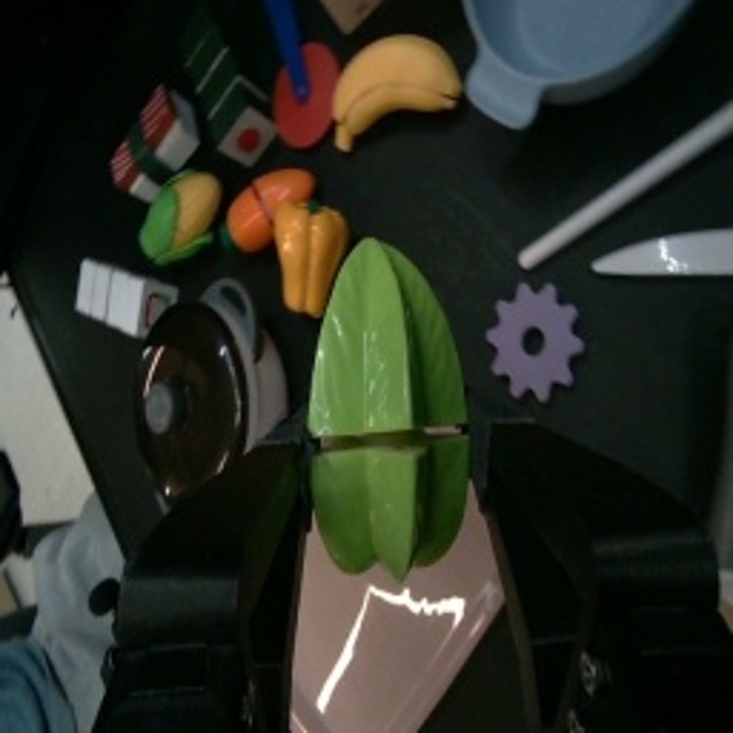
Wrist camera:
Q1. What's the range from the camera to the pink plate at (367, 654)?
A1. About 0.320 m.

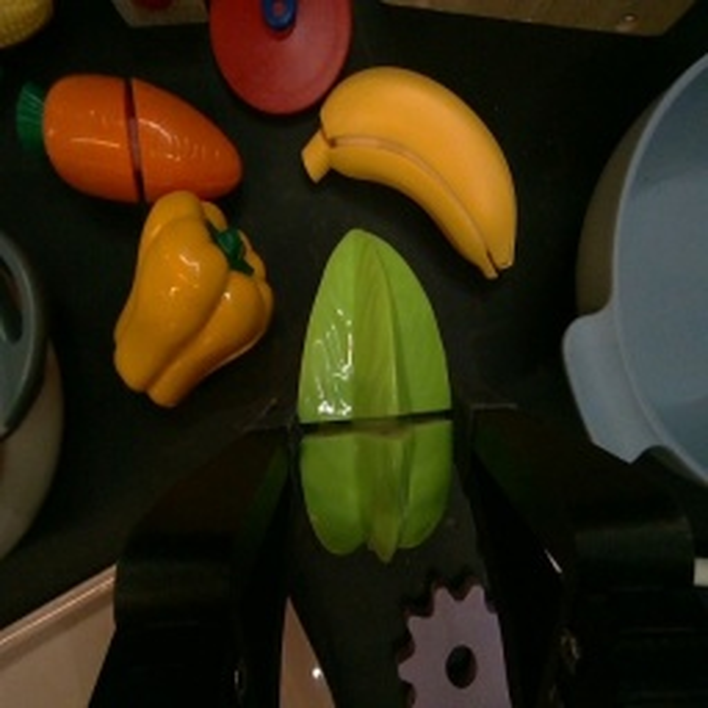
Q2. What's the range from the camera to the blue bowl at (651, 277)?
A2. About 0.195 m.

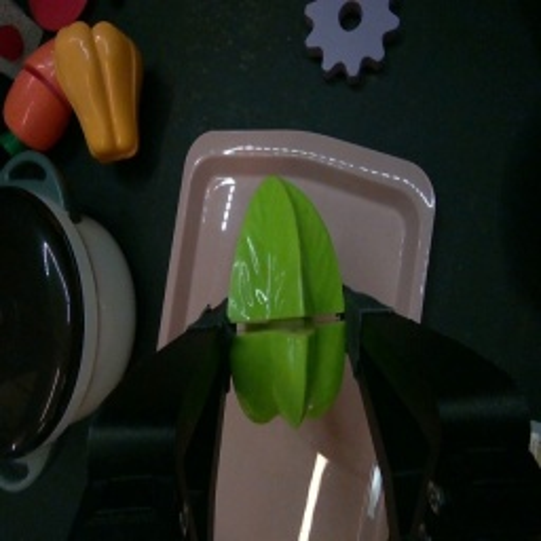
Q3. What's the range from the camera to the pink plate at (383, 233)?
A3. About 0.192 m.

